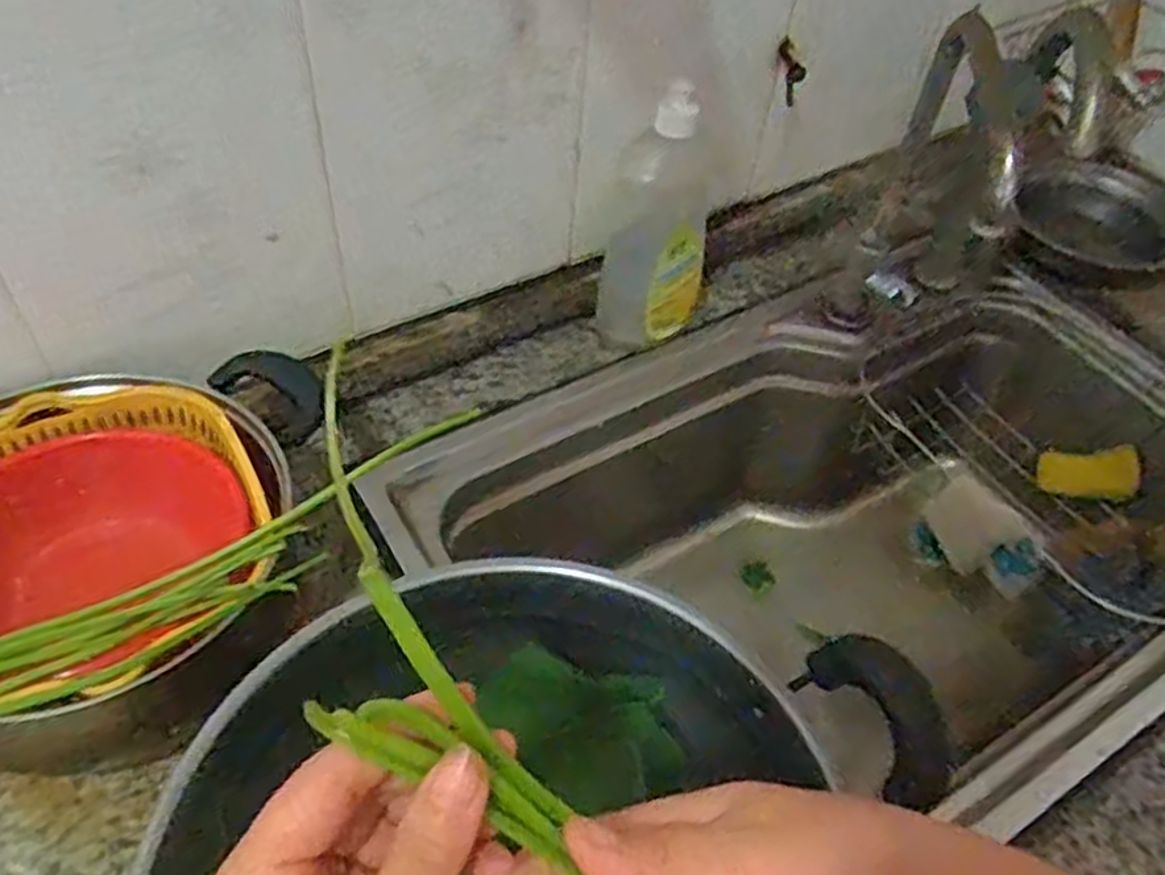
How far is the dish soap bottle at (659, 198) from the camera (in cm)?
72.6
